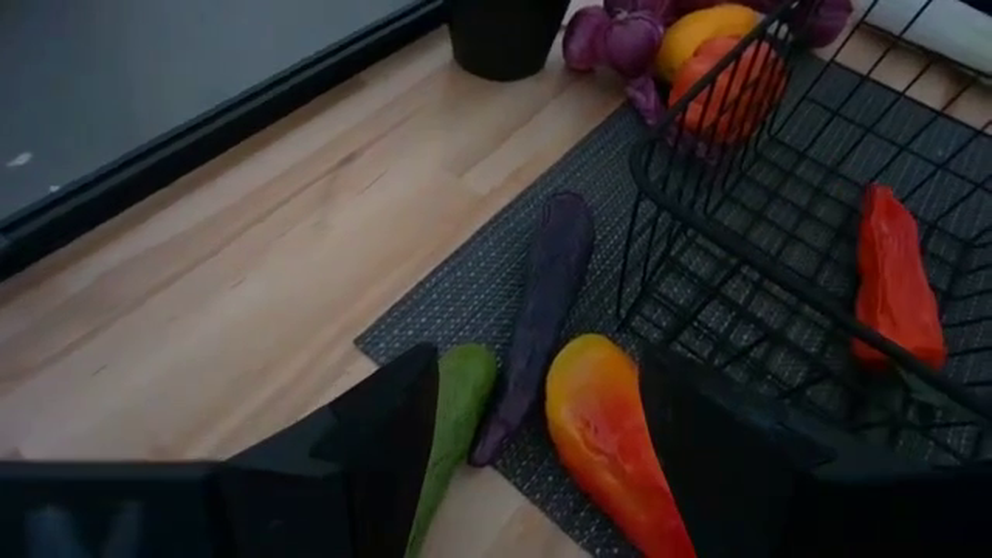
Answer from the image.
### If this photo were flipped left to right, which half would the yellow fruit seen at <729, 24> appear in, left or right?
left

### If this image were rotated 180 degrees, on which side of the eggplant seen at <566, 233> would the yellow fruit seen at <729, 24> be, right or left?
left

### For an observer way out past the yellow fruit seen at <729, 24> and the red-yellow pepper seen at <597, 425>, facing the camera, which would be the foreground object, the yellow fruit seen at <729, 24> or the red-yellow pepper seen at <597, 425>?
the yellow fruit

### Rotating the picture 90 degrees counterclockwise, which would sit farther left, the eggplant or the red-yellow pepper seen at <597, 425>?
the eggplant

